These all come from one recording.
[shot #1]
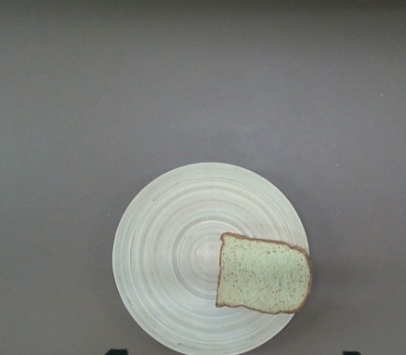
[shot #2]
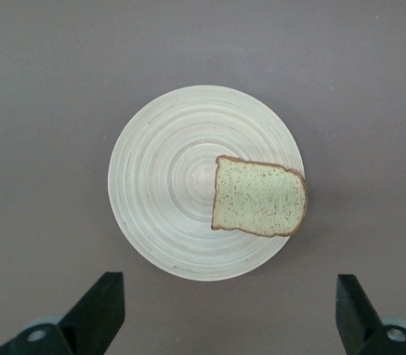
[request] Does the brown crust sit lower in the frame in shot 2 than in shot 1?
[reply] No
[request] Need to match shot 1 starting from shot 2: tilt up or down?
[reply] Up
